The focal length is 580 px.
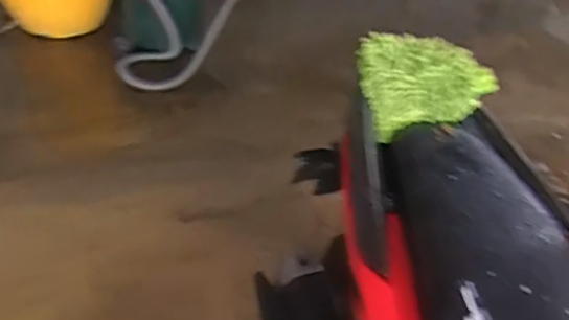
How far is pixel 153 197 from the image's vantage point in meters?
2.013

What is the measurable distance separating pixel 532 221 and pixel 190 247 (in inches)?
47.39

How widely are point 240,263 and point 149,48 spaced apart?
112.7cm

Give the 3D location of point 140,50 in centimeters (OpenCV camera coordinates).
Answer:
(-61.5, -46.7, 248.4)

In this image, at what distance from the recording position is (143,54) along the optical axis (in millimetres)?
2480

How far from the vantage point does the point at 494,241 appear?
811 millimetres

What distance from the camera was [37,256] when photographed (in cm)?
176.0

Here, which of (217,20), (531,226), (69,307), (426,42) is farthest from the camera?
(217,20)

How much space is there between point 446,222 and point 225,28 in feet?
5.795

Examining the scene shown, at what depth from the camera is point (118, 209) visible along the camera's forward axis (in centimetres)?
194.7

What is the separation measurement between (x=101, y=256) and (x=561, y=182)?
167.9cm

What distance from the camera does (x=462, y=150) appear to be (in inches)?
35.95

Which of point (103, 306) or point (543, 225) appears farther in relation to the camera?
point (103, 306)

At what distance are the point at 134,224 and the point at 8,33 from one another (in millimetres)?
1287

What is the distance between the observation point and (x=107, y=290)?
5.529 ft

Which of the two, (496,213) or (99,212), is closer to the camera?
(496,213)

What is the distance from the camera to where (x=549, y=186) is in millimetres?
2160

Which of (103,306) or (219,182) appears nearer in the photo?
(103,306)

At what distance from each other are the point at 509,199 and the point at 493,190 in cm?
2.6

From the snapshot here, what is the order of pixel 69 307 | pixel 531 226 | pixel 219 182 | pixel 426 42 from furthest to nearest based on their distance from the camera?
pixel 219 182, pixel 69 307, pixel 426 42, pixel 531 226

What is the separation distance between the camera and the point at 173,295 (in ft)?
5.598

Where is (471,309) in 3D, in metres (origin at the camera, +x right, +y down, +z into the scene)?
(0.242, 0.193, 0.754)

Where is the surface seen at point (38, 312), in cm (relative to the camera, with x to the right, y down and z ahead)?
(-68.5, 42.3, 161.5)
